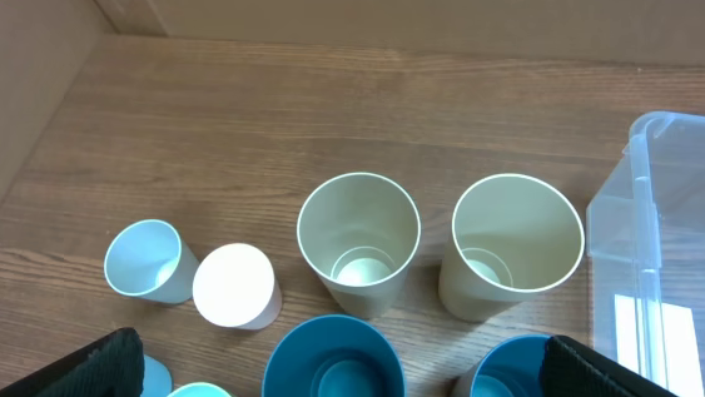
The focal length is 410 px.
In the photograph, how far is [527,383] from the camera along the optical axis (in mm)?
344

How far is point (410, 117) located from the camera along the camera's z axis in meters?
0.55

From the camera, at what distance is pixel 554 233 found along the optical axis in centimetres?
31.2

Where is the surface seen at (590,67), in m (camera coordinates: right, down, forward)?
(0.328, -0.181, 0.565)

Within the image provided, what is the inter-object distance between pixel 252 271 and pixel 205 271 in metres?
0.04

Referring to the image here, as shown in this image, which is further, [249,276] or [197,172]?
[197,172]

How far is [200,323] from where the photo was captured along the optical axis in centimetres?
43.8

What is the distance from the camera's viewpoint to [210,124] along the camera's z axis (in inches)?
22.19

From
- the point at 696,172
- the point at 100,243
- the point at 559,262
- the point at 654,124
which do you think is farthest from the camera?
the point at 100,243

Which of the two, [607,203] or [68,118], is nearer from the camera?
[607,203]

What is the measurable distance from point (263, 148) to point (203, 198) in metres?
0.10

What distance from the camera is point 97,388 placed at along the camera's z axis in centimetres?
7.6

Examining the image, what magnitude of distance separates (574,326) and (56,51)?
0.76 m

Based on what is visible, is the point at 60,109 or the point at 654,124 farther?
the point at 60,109

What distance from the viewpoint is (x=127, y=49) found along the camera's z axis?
647 mm

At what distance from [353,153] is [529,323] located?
28.1cm

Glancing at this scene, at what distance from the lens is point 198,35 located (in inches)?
25.40

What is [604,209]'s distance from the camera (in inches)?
16.31

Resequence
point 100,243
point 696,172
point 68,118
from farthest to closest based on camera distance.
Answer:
point 68,118 > point 100,243 > point 696,172

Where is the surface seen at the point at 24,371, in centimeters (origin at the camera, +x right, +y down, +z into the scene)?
(-35.5, 18.7, 42.6)

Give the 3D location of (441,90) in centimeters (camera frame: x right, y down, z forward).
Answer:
(12.2, -14.8, 56.3)

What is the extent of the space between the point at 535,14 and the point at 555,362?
0.54 m

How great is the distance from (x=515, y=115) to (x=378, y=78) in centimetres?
19.2
